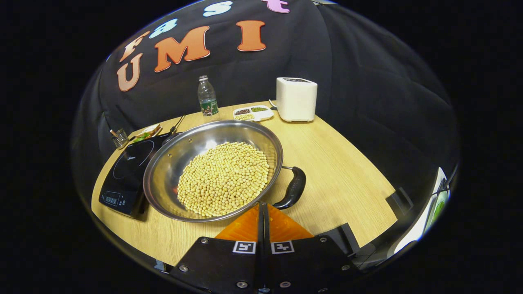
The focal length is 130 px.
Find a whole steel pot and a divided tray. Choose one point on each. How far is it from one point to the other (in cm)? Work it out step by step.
Whole steel pot: at (196, 159), depth: about 29.3 cm
Divided tray: at (252, 112), depth: about 51.7 cm
Difference in the image plane: about 23.7 cm
Depth difference = 51.7 - 29.3 = 22.4 cm
Total distance = sqrt(difference in the image plane^2 + depth difference^2) = sqrt(23.7^2 + 22.4^2) = 32.6 cm
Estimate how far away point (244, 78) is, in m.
0.667
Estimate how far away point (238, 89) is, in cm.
70.3
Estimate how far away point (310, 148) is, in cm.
32.7
